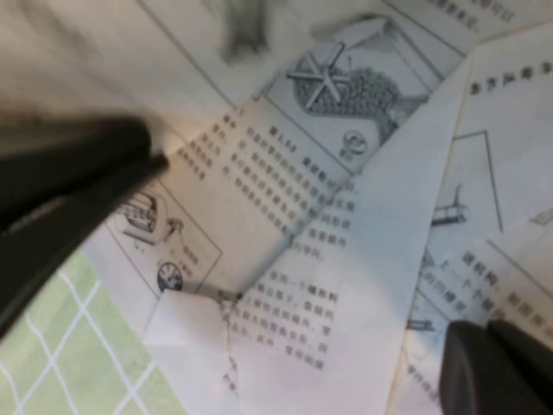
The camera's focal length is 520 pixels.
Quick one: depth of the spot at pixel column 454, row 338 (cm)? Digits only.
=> 10.7
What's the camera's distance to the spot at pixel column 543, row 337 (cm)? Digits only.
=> 11.5
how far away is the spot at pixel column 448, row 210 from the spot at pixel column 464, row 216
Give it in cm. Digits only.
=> 0.4
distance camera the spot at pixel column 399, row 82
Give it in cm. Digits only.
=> 13.3
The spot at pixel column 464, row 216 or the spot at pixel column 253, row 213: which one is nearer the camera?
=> spot at pixel column 464, row 216
